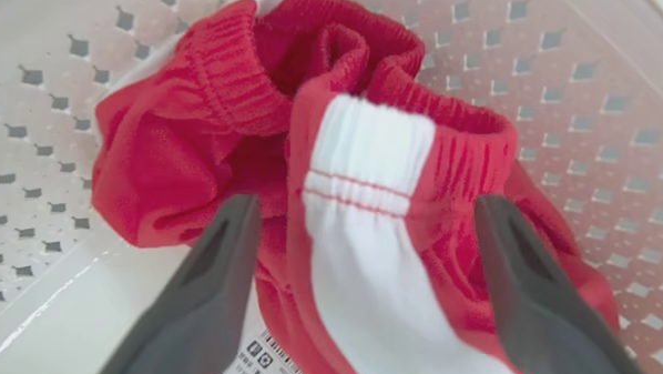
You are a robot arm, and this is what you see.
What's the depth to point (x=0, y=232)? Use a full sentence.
The camera depth at point (x=0, y=232) is 7.0 in.
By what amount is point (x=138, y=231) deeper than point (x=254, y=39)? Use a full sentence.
Along the viewing axis, point (x=138, y=231) lies beyond point (x=254, y=39) by 1.2 in.
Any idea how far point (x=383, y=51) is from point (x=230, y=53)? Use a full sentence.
The straight-line distance between point (x=383, y=51) and point (x=230, y=53) is 1.6 in.
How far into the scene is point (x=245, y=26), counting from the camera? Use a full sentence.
The camera is separated from point (x=245, y=26) by 5.1 in.
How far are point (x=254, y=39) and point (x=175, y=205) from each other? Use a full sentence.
Point (x=254, y=39) and point (x=175, y=205) are 2.0 in apart.
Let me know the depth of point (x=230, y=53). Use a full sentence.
The camera's distance to point (x=230, y=53) comes out to 5.1 in.
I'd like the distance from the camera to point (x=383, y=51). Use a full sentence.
The estimated depth of point (x=383, y=51) from the camera is 5.6 in.
